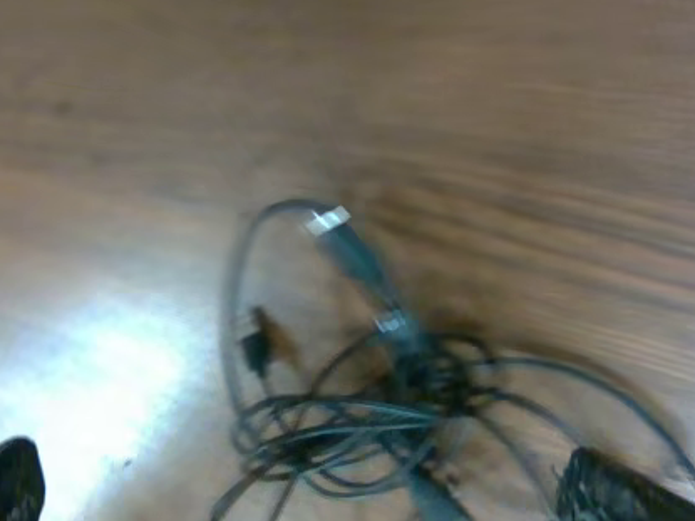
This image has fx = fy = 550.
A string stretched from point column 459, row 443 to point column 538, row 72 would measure 16.0 centimetres.
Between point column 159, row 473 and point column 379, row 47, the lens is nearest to point column 379, row 47.
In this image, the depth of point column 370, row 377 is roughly 26.1 centimetres.
